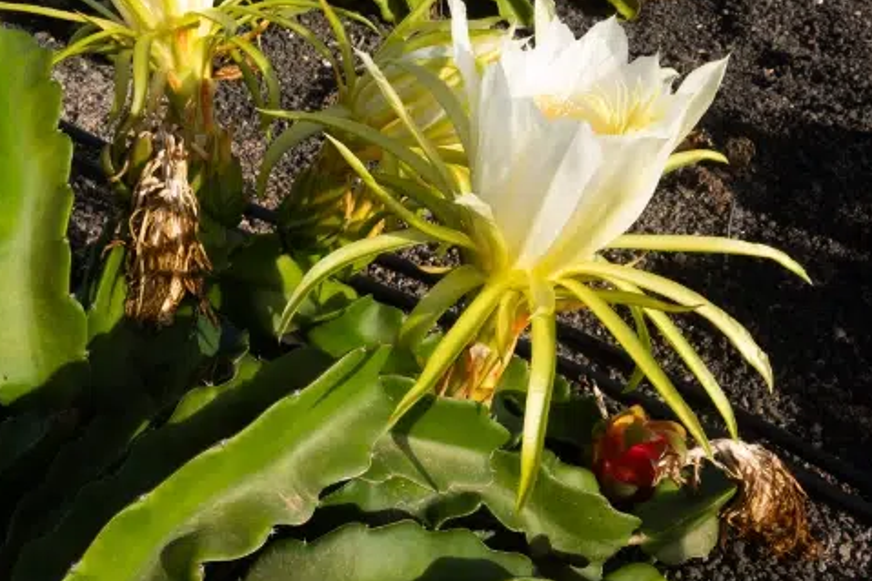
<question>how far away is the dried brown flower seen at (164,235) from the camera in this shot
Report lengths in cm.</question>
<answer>Somewhere near 81.0 cm.</answer>
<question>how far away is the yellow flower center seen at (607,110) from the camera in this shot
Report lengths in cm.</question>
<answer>Somewhere near 70.7 cm.</answer>
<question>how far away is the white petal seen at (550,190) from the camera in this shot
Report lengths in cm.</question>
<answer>Somewhere near 66.5 cm.</answer>
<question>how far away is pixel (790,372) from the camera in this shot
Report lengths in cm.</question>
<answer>Somewhere near 120.3 cm.</answer>
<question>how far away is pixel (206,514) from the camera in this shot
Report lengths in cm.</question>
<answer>Somewhere near 72.1 cm.</answer>
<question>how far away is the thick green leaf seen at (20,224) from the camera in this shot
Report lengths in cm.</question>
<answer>Somewhere near 86.0 cm.</answer>
